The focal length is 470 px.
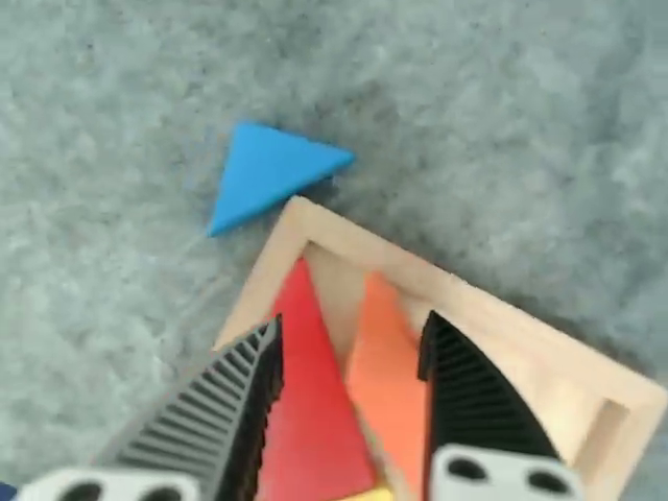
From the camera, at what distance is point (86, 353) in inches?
6.01

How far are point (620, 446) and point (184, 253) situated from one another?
0.475ft

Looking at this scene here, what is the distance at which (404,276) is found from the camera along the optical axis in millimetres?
142

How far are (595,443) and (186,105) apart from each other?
16.4 centimetres

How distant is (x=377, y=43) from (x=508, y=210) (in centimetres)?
6.7

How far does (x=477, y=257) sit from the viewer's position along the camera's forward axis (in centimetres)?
15.3

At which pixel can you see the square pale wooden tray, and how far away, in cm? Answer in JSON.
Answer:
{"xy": [471, 297], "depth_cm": 14.0}

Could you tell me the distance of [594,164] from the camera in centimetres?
14.9

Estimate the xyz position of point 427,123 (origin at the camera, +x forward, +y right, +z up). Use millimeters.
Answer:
(150, 33, 39)

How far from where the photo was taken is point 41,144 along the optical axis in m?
0.151

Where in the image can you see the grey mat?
(521, 125)

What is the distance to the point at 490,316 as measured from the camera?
0.140 m

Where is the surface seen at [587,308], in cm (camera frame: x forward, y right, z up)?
(15.3, 8.4, -2.0)

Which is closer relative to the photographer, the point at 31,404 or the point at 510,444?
the point at 510,444

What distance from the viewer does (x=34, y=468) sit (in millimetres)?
155

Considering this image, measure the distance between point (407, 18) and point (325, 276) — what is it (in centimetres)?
8.4

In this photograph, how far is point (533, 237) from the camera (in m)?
0.151

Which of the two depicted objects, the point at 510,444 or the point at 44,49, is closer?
the point at 510,444
